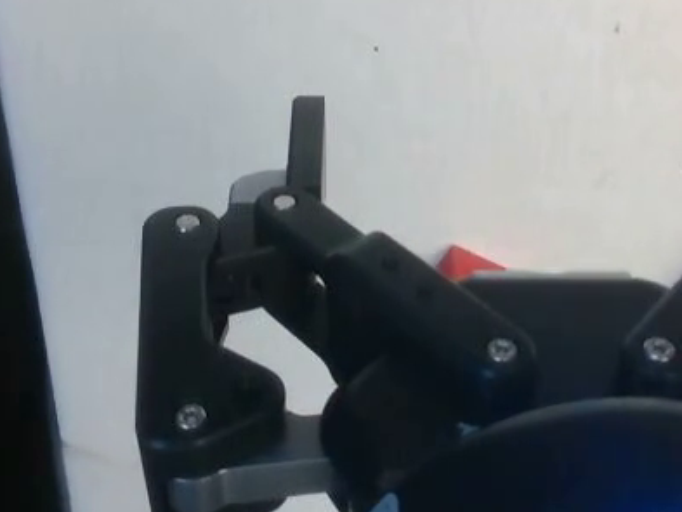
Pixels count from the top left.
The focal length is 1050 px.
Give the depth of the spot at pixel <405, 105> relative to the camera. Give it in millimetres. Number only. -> 525
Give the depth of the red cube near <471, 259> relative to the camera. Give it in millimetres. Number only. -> 576
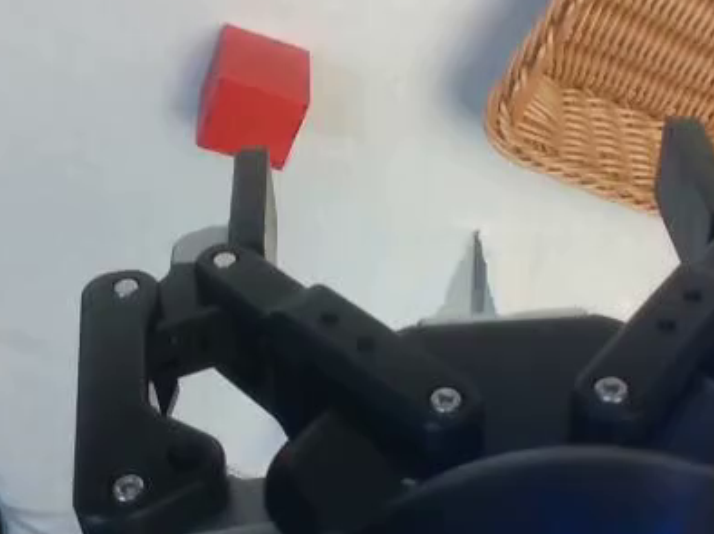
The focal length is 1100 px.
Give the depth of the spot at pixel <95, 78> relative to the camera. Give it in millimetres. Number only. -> 621
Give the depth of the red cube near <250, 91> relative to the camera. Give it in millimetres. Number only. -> 570
